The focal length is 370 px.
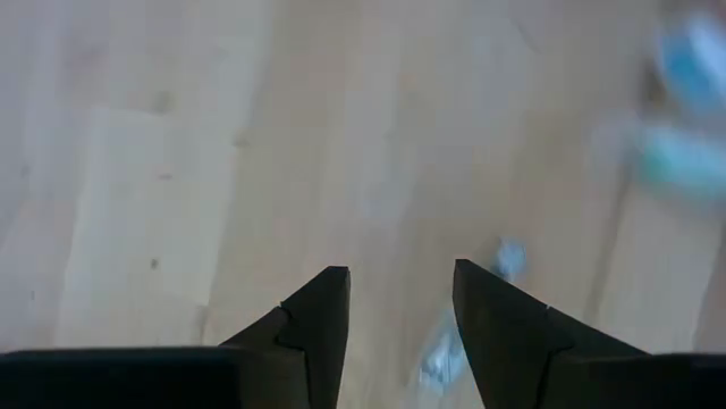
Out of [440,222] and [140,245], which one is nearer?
[440,222]

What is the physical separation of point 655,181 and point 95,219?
291mm

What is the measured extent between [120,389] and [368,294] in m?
0.155

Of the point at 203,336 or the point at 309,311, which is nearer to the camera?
the point at 309,311

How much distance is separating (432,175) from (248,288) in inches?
4.46

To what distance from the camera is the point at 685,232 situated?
16.6 centimetres

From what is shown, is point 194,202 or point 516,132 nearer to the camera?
point 516,132

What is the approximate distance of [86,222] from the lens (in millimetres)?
209

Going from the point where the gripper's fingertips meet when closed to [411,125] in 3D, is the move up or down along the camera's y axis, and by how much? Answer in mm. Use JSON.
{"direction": "up", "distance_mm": 60}

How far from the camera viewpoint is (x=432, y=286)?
18.3 cm

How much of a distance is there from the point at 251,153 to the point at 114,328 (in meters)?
0.129

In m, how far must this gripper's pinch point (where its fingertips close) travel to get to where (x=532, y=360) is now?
0.050

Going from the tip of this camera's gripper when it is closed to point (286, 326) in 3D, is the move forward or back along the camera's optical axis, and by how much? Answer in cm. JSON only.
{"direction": "back", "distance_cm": 4.3}

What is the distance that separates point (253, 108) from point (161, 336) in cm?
13.7

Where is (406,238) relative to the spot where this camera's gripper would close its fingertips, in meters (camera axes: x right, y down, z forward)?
(0.010, -0.004, 0.075)

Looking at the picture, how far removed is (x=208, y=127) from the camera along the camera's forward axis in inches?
7.79

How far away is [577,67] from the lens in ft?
0.561

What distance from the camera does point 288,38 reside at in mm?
190

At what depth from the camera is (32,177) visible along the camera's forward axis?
0.701ft

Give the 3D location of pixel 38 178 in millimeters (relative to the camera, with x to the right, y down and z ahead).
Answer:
(-192, -17, 213)

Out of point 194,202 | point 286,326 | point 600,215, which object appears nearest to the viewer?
point 286,326

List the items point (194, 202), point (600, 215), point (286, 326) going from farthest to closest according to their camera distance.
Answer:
point (194, 202), point (600, 215), point (286, 326)

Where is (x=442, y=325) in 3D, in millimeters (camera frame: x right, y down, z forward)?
(38, 58, 183)

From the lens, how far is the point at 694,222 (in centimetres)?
16.6

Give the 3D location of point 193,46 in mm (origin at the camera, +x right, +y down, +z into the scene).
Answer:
(-94, -88, 198)

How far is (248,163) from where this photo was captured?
0.195 metres

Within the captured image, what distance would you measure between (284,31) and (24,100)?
0.531 ft
